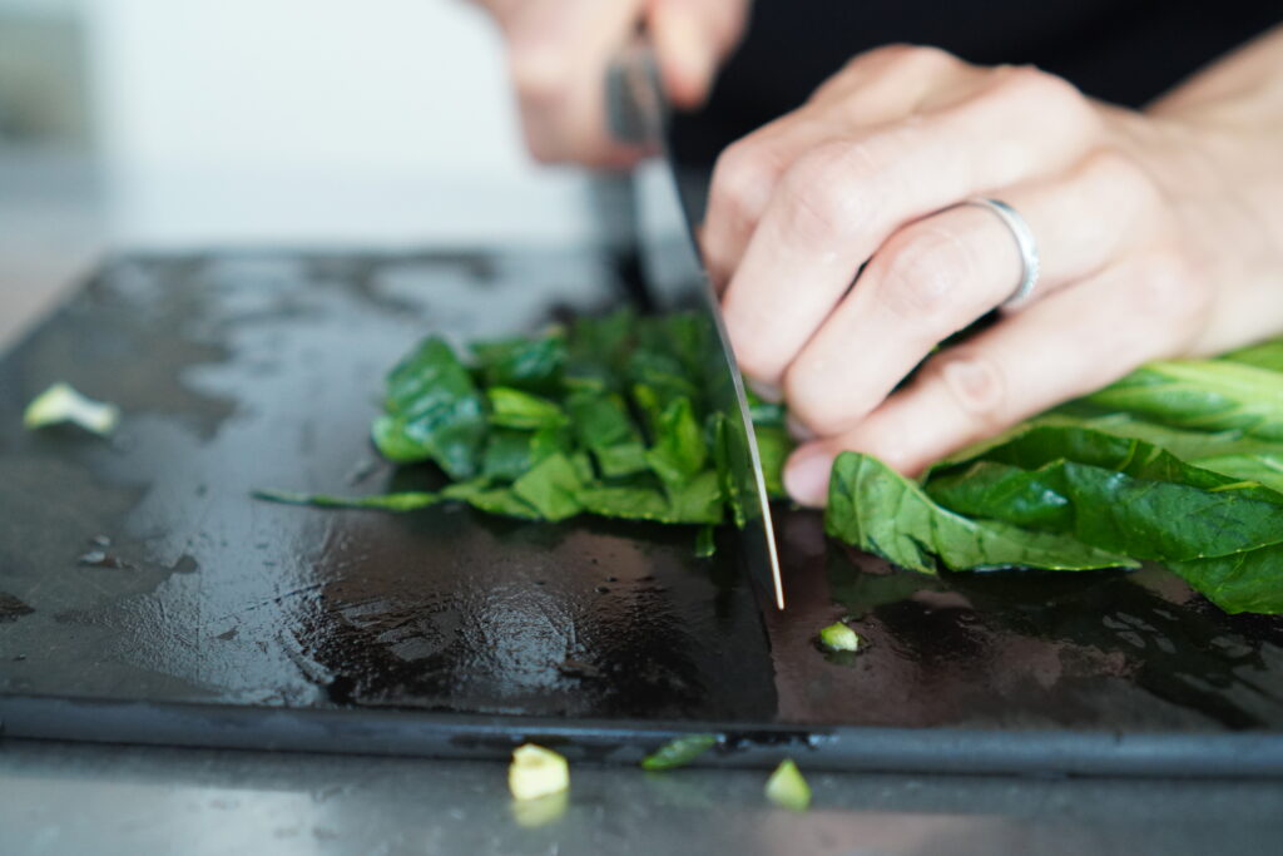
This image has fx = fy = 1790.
What is the longest measurement of the chopped vegetable piece at (70, 411)? In millimeters, please. Number only. 19
Tell me how far into the scene the silver ring sits, measured from the camera. In millimeters, please. Number only. 317
How far does the silver ring extend at its longest? In millimeters, please. Number only. 18
Estimate depth: the chopped vegetable piece at (70, 411). In millimeters, please. Number only. 374
If you measured straight from the silver ring at (1021, 247) to the chopped vegetable piece at (70, 411) with a ruler, what would you get? In millimeters, please. Number only. 197
Give me the depth of the knife. In millimeters, please. Number only. 380
